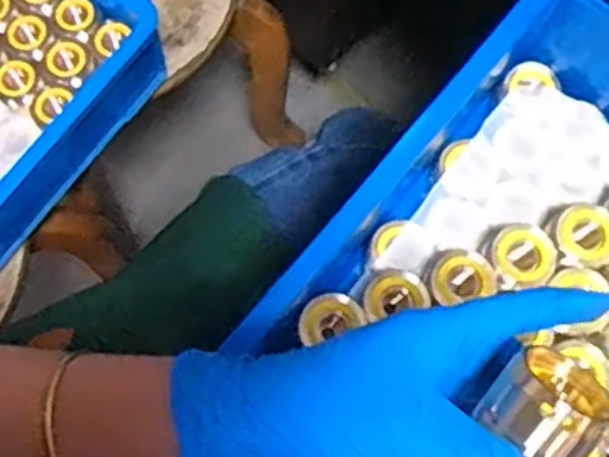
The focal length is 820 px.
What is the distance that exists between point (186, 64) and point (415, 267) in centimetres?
33.5

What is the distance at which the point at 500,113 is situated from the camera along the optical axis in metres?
0.569

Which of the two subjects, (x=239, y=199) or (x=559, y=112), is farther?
(x=239, y=199)

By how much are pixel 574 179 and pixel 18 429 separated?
0.385 m

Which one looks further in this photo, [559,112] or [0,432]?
[559,112]

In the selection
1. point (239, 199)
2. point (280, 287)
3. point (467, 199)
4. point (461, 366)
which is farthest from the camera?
point (239, 199)

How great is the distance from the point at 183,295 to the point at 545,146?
27.9cm

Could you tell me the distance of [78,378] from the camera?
360 mm

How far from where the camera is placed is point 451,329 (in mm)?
342

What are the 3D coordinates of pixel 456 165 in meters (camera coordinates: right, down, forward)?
(0.101, -0.042, 0.549)

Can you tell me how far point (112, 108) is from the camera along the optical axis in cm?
68.4

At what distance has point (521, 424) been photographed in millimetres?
314

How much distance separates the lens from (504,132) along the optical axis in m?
0.566

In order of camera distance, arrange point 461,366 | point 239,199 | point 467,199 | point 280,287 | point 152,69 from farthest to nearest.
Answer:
point 152,69, point 239,199, point 467,199, point 280,287, point 461,366

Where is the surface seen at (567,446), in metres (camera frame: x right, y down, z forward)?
(0.096, 0.079, 0.309)

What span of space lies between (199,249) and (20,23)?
0.249 meters

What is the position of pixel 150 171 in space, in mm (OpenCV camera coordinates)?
(-229, -86, 1207)

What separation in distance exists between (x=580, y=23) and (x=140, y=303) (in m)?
0.366

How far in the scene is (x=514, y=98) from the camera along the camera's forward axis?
570 mm

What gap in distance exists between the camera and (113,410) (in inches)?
13.90

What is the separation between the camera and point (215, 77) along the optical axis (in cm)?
121.8

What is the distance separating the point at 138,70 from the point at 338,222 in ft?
1.013
